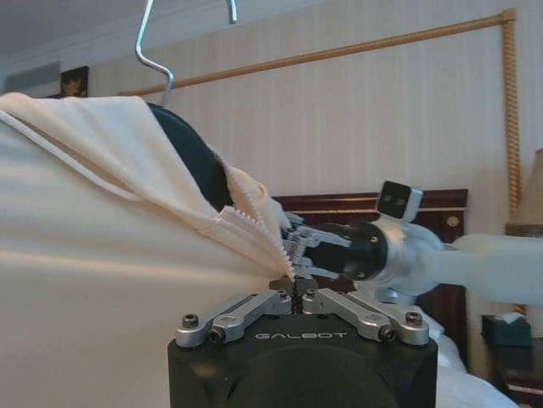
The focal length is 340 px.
With the spot at [514, 74] set to zero depth, the spot at [392, 27] sits at 0.25 metres.
Seen from the camera, the spot at [91, 32] lies at a depth of 2.57 metres.
From the viewpoint of this photo, the spot at [184, 93] is 2.31 metres away.
From the camera's viewpoint, the farther of the spot at [208, 80] and the spot at [342, 185] is the spot at [208, 80].
